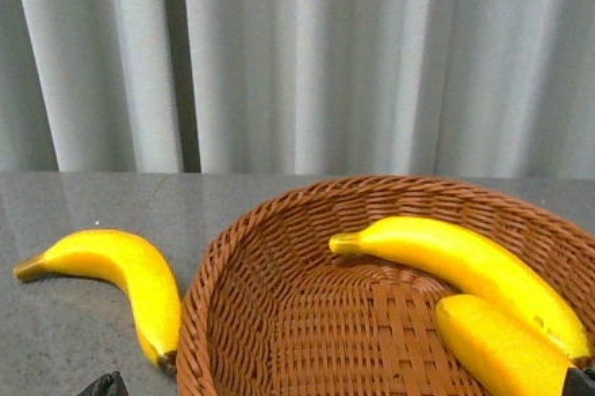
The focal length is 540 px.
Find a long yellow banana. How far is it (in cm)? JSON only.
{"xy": [448, 250], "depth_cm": 38.6}
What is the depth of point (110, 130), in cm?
67.3
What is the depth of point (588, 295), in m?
0.331
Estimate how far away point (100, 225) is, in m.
0.522
